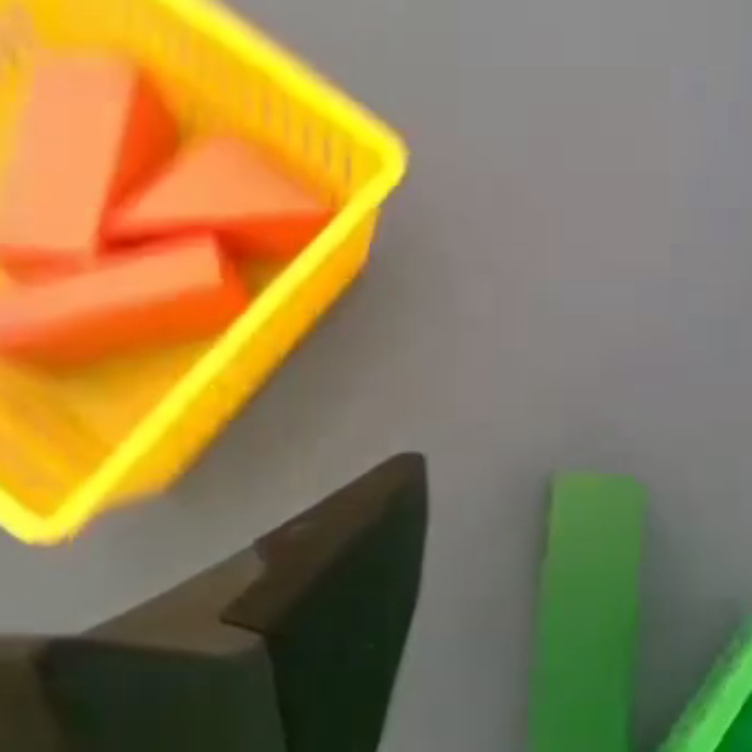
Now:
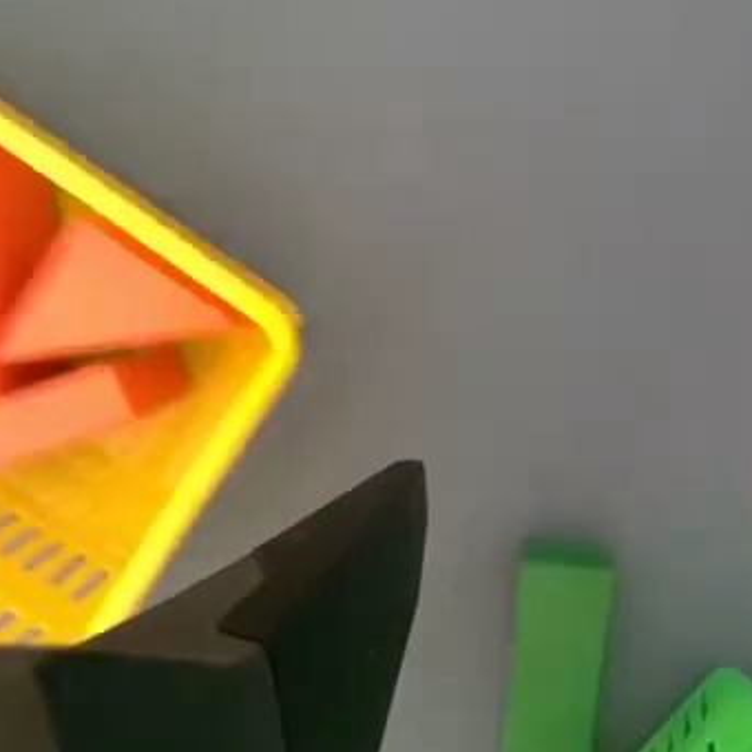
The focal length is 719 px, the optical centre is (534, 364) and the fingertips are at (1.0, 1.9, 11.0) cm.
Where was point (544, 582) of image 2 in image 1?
[575, 502]
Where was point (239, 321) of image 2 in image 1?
[338, 207]
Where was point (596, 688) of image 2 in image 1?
[632, 609]
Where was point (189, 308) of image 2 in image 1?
[297, 200]
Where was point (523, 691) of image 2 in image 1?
[555, 611]
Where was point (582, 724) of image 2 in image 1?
[619, 652]
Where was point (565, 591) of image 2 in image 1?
[595, 513]
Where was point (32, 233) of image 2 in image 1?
[159, 150]
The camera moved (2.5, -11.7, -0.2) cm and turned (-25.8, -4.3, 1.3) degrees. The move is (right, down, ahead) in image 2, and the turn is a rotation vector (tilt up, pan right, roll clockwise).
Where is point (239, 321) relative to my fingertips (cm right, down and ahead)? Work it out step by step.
In image 1: (338, 207)
Lens distortion: small
Corrected for the turn = (338, 207) rotated by (25.8, 4.3, -1.3) degrees = (348, -186)
Disparity in y = -186 − 321 = -507 px
Pixels from centre = -186 − 364 = -550 px
Depth = (focal length × move down − pixels from centre × move ahead) / disparity = (719 × (-11.7) − (-550) × (-0.2)) / (-507) = (-8412.3 − 110) / (-507) = -8522.3 / (-507) = 16.8 cm
Right of the camera = (x − centre x) × depth / focal length = (239 − 534) × 16.8 / 719 = -6.9 cm
Down from the camera = (y − centre y) × depth / focal length = (321 − 364) × 16.8 / 719 = -1.0 cm
From the fingertips = (right, down, depth) − fingertips = (-6.9, -1.0, 16.8) − (1.0, 1.9, 11.0) = (-7.9, -2.9, 5.8) cm
Would closing now pinch that exact spot? no
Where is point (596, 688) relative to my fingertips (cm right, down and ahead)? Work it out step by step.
In image 1: (632, 609)
Lens distortion: small
Corrected for the turn = (632, 609) rotated by (25.8, 4.3, -1.3) degrees = (684, 274)
Disparity in y = 274 − 688 = -414 px
Pixels from centre = 274 − 364 = -90 px
Depth = (focal length × move down − pixels from centre × move ahead) / disparity = (719 × (-11.7) − (-90) × (-0.2)) / (-414) = (-8412.3 − 18) / (-414) = -8430.3 / (-414) = 20.4 cm
Right of the camera = (x − centre x) × depth / focal length = (596 − 534) × 20.4 / 719 = 1.8 cm
Down from the camera = (y − centre y) × depth / focal length = (688 − 364) × 20.4 / 719 = 9.2 cm
From the fingertips = (right, down, depth) − fingertips = (1.8, 9.2, 20.4) − (1.0, 1.9, 11.0) = (0.8, 7.3, 9.4) cm
Would closing now pinch that exact spot? no
